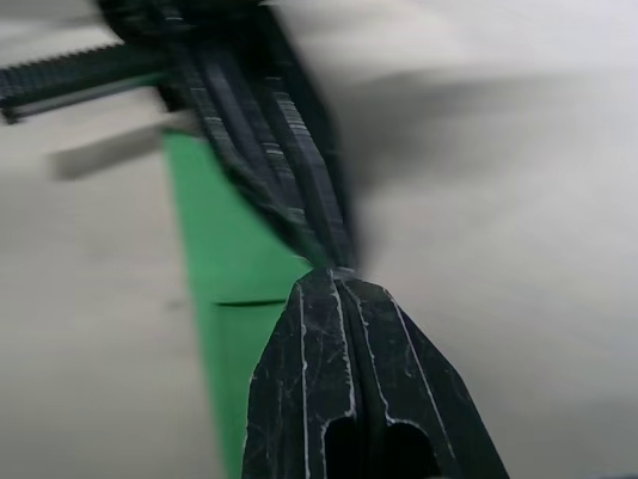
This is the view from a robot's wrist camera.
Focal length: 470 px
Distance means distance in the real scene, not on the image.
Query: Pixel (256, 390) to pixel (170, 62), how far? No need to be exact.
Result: 9 cm.
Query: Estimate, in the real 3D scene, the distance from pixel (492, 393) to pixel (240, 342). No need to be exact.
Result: 5 cm.
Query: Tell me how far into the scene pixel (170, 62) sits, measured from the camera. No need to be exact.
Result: 11 cm.
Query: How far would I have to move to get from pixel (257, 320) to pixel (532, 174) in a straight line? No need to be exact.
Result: 9 cm.
